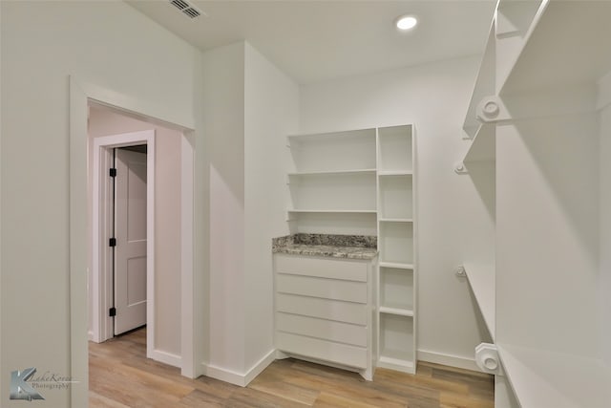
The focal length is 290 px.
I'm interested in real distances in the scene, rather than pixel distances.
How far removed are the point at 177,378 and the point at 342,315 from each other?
4.81 ft

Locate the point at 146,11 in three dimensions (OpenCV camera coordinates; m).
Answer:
(-1.09, -1.31, 1.98)

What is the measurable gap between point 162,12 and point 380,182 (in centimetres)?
213

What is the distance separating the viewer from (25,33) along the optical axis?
1.43 m

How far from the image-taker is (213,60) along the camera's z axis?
8.08ft

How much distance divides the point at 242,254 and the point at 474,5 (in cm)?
239

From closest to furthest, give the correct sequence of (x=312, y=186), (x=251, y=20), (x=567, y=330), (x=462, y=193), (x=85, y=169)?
(x=567, y=330) → (x=85, y=169) → (x=251, y=20) → (x=462, y=193) → (x=312, y=186)

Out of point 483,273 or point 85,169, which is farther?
point 483,273

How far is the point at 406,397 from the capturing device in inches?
84.0

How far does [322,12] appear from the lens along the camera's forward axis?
199 centimetres

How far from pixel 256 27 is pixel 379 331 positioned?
106 inches

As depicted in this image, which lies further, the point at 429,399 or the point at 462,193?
the point at 462,193

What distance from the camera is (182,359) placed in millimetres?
2449

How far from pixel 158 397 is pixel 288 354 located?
1.08 meters

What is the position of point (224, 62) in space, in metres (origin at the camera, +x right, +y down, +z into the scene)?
(-0.67, -1.18, 2.42)

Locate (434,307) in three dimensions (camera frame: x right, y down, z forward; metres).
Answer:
(1.18, 0.94, 2.63)

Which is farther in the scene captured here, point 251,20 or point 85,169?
point 251,20

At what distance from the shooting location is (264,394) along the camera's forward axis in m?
2.19

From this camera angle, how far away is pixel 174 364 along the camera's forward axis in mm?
2607

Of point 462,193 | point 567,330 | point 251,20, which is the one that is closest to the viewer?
point 567,330

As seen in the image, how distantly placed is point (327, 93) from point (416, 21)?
1.16 meters

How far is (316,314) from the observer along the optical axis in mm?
2549

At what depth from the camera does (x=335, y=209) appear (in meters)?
2.98
